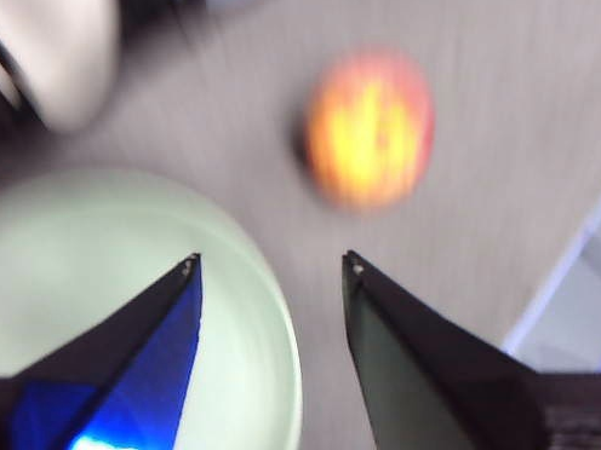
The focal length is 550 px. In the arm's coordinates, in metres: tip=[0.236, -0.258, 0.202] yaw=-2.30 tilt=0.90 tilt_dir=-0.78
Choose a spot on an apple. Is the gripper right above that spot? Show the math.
Apple: pixel (370, 127)
Going straight down, the gripper lands at: (252, 395)
Gap right in the picture ≈ 0.065 m
Gap up in the picture ≈ 0.134 m
Picture right, in the arm's axes = (cos(yaw), sin(yaw)) = (cos(-2.30), sin(-2.30)) = (-0.666, -0.746)
Picture up, in the arm's axes = (-sin(yaw), cos(yaw)) = (0.746, -0.666)
Move = gap right · picture right + gap up · picture up = 0.065 · (-0.666, -0.746) + 0.134 · (0.746, -0.666) = (0.057, -0.138) m
New position = tip + move = (0.236, -0.258) + (0.057, -0.138) = (0.293, -0.396) m
Length of the move = √(0.057² + (-0.138)²) = 0.149 m
Lined up (within 0.02 m)? 0.149 ≥ 0.02, so no
